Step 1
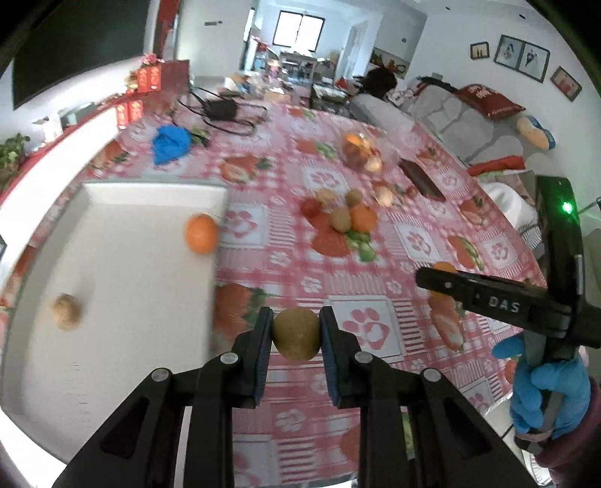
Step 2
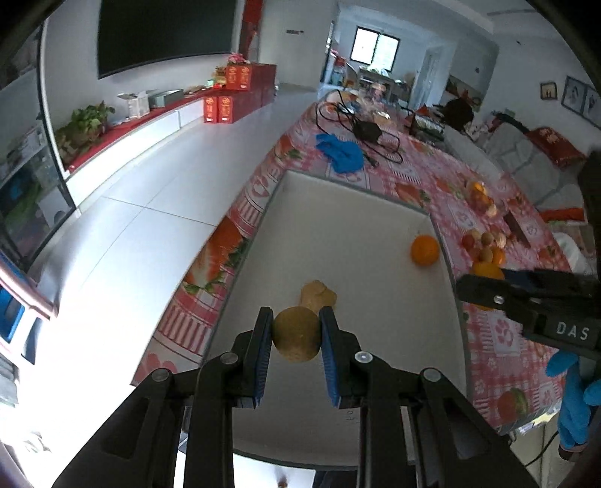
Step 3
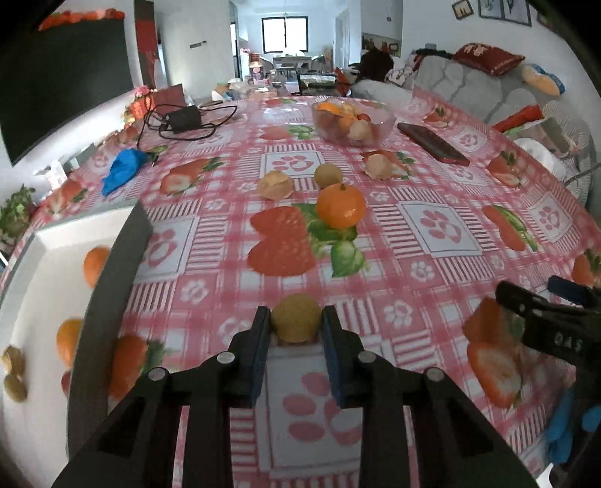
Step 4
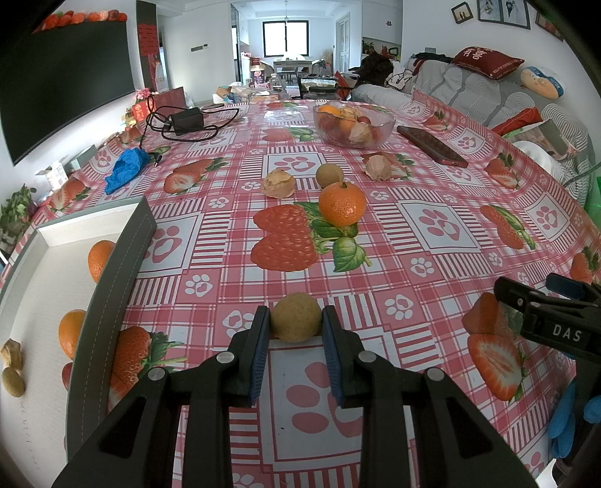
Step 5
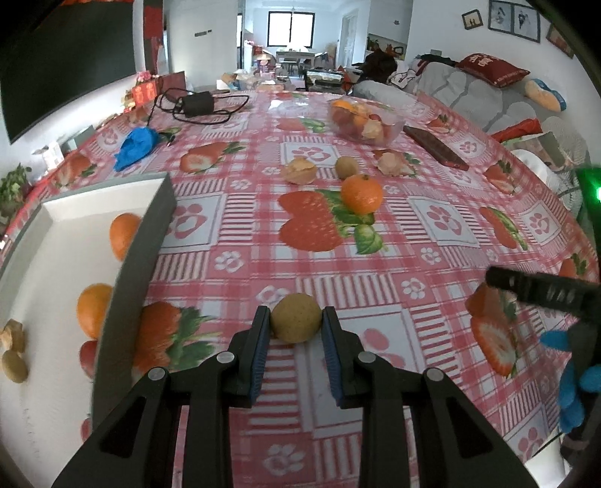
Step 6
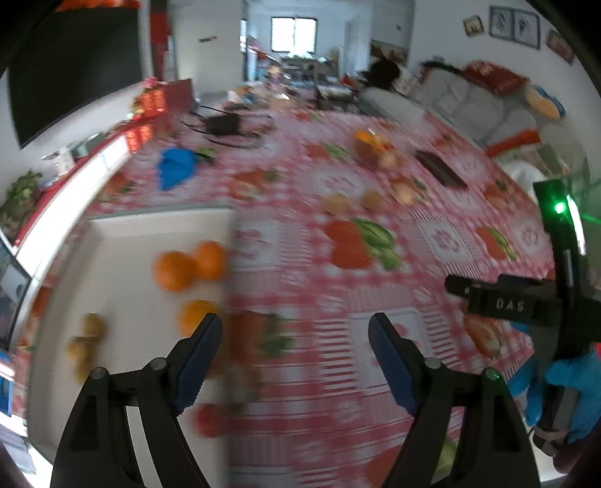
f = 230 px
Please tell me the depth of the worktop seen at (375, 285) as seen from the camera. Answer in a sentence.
The worktop seen at (375, 285) sits about 211 mm away.
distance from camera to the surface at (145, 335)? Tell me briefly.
160 mm.
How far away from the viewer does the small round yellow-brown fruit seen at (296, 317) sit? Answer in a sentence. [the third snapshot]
I'd say 105 mm.
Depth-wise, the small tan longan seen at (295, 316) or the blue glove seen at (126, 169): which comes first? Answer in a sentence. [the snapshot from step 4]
The small tan longan is closest.
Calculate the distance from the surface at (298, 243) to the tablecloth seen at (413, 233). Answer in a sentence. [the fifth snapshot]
They're about 102 mm apart.
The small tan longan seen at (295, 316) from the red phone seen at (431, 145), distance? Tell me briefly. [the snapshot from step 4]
~382 mm
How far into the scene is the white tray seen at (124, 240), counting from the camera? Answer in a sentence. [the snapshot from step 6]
The camera is 229 mm from the white tray seen at (124, 240).
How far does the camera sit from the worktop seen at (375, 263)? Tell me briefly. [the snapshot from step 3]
Roughly 153 mm from the viewpoint.
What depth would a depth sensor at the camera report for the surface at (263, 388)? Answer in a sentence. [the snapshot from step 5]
Its depth is about 102 mm.
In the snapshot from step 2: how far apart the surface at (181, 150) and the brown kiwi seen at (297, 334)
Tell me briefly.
Roughly 1799 mm in a straight line.
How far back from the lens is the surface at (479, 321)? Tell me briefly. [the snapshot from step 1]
233 mm or so.
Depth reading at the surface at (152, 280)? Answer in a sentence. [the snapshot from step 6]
I'd estimate 197 mm.
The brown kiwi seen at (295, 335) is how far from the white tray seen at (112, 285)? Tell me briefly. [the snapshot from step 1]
About 178 mm, straight-line.
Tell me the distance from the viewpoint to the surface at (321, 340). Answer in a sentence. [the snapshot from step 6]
That's 174 mm.
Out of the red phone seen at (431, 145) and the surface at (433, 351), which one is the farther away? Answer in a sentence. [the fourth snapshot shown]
The red phone seen at (431, 145) is deeper.
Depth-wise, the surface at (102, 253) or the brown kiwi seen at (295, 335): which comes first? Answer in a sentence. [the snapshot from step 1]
The brown kiwi seen at (295, 335) is in front.
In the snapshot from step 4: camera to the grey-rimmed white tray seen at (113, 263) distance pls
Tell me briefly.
Looks like 118 mm.
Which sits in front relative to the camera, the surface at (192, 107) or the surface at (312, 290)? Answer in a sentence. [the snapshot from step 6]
The surface at (312, 290) is nearer the lens.
